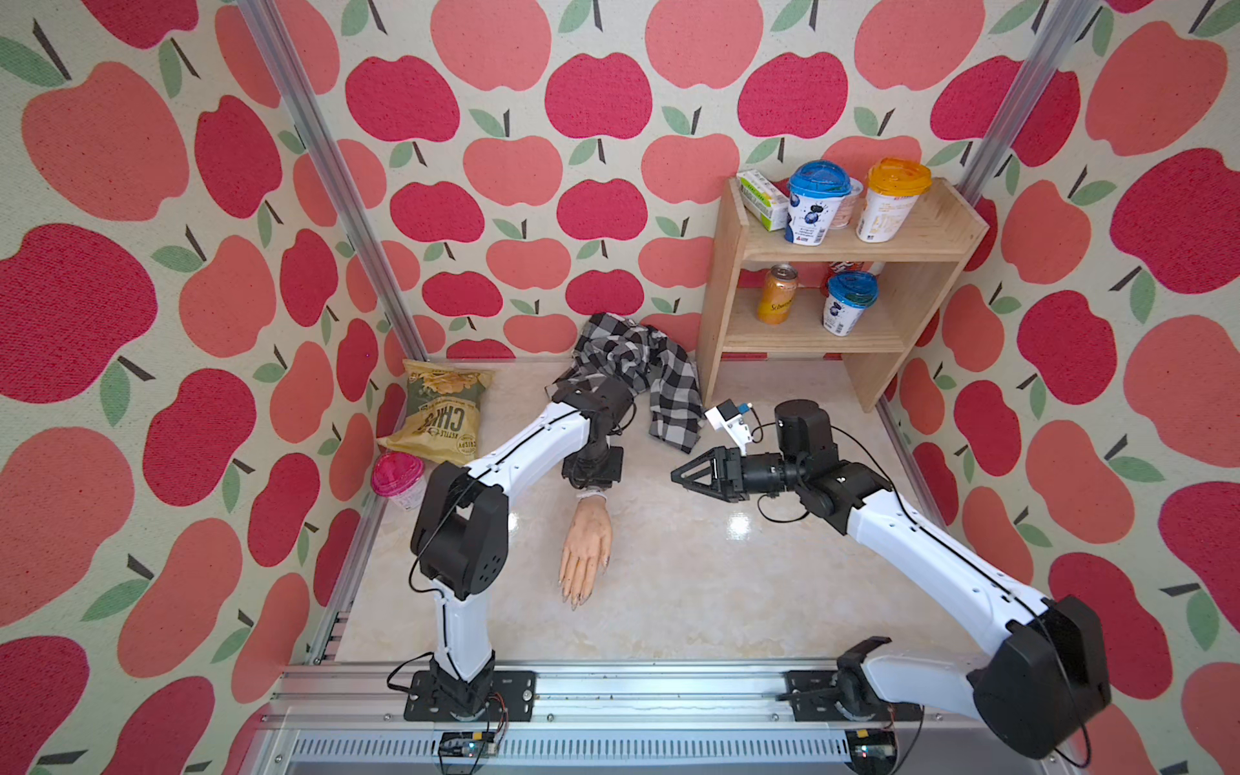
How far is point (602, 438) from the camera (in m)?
0.69
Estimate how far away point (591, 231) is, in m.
1.01
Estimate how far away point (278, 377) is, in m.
0.75
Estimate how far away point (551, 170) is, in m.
0.91
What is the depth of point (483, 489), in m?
0.52
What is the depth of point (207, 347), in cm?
61.9
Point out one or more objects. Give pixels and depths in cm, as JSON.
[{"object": "orange soda can", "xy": [779, 289], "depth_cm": 93.1}, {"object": "small white pink cup", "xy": [843, 221], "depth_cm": 84.0}, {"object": "wooden two-tier shelf", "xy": [761, 292], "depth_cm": 96.6}, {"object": "green chips bag", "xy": [442, 420], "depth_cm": 101.6}, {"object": "green white carton box", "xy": [764, 201], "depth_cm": 83.4}, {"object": "pink lid container", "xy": [392, 472], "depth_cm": 90.7}]
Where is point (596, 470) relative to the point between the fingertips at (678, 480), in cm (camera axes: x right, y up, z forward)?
-12.9, 0.7, 6.0
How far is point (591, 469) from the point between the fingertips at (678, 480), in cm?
14.7
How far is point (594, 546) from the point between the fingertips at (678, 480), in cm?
19.1
